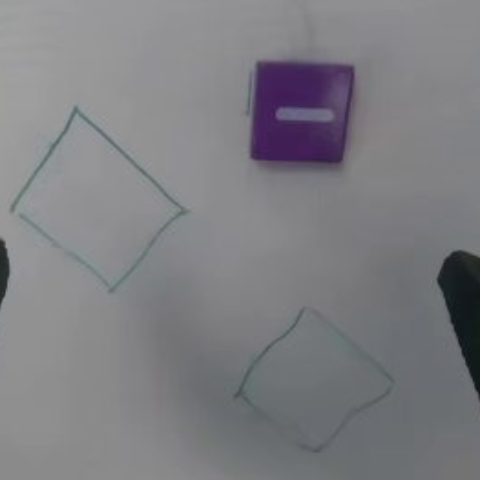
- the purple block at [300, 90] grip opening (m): 0.029
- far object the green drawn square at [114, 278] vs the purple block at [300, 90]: green drawn square
